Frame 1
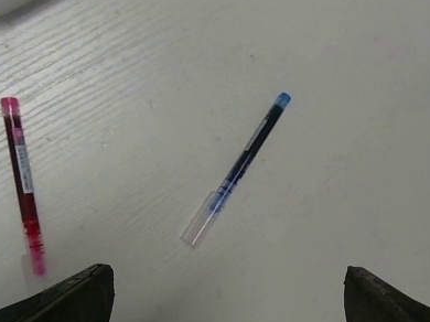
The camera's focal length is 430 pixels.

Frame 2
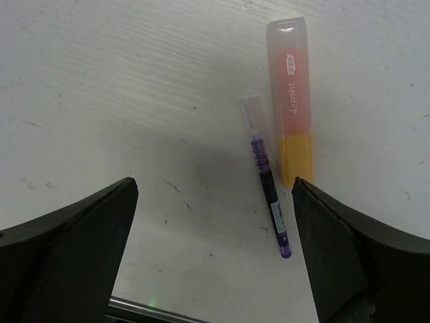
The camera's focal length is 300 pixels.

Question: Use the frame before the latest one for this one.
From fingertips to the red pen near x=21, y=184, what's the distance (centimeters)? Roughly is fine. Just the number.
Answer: 18

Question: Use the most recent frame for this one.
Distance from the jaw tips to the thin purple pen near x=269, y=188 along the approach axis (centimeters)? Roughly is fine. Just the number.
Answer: 4

